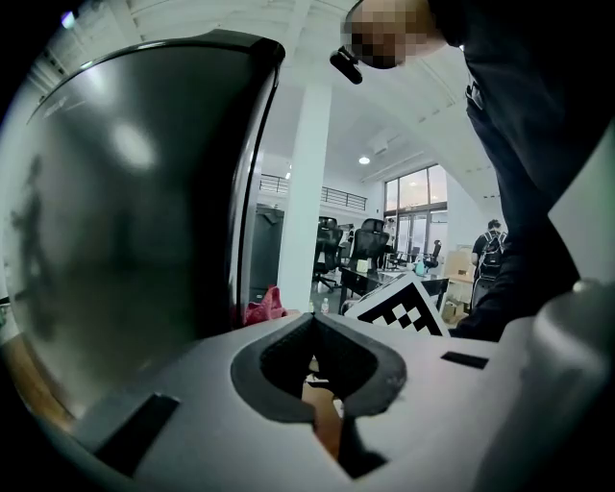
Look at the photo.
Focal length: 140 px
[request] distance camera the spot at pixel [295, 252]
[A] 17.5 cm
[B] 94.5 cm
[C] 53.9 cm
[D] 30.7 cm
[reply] B
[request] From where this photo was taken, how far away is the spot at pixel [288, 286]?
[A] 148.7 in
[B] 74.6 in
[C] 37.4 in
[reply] C
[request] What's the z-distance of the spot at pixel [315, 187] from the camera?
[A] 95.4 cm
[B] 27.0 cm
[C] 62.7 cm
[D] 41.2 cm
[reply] A
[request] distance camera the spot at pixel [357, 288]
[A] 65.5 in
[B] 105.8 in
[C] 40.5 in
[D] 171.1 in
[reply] C
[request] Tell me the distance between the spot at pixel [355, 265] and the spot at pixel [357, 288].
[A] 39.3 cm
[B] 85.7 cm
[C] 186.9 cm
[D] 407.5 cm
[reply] B
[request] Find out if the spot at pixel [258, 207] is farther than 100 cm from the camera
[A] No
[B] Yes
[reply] B
